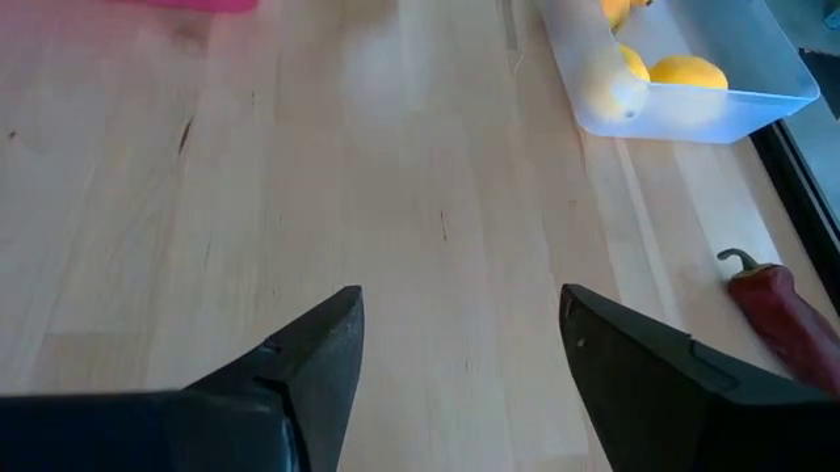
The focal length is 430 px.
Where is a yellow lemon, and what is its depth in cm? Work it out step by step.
Pixel: (680, 70)
Endpoints: (653, 66), (723, 74)
Size in the image = √((723 - 653)² + (74 - 66)²) = 70 px
True size ≈ 5.5 cm
Distance from the camera = focal length × true size / size in the image = 430 × 5.5 / 70 = 33.8 cm
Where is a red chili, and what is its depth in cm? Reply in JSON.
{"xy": [792, 327], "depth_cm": 28.0}
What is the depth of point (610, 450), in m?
0.083
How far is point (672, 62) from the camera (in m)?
0.350
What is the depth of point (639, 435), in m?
0.073
